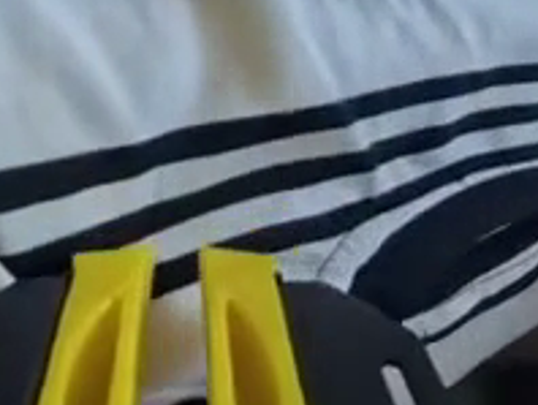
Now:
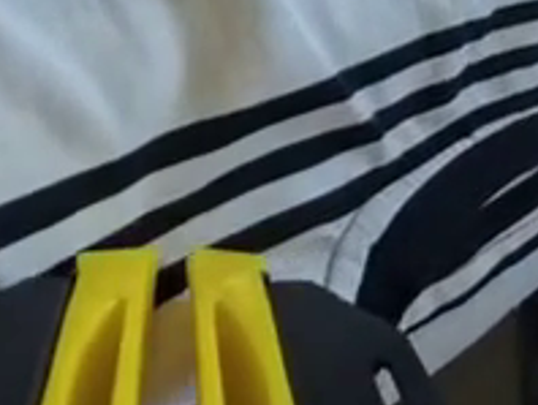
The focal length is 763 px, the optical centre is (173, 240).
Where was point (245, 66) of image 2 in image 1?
[257, 77]
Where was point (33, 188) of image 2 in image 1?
[48, 158]
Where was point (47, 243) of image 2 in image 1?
[58, 214]
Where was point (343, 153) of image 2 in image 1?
[338, 178]
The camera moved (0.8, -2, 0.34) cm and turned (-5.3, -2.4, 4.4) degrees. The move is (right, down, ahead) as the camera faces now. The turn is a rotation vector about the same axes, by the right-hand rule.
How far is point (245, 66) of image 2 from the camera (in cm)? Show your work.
Match in image 1: (257, 77)
Lens distortion: small
With the camera's turn undone = (257, 77) rotated by (5.3, 2.4, -4.4) degrees = (276, -7)
Parallax in y = -7 − 66 = -73 px
Pixels from centre = -7 − 240 = -247 px
Depth = (focal length × move down − pixels from centre × move ahead) / parallax = (763 × (-2) − (-247) × 0.34) / (-73) = (-1526 − (-83.98)) / (-73) = -1442.02 / (-73) = 19.8 cm
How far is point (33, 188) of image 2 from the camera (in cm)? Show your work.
Match in image 1: (48, 158)
Lens distortion: small
With the camera's turn undone = (48, 158) rotated by (5.3, 2.4, -4.4) degrees = (70, 95)
Parallax in y = 95 − 188 = -93 px
Pixels from centre = 95 − 240 = -145 px
Depth = (focal length × move down − pixels from centre × move ahead) / parallax = (763 × (-2) − (-145) × 0.34) / (-93) = (-1526 − (-49.3)) / (-93) = -1476.7 / (-93) = 15.9 cm
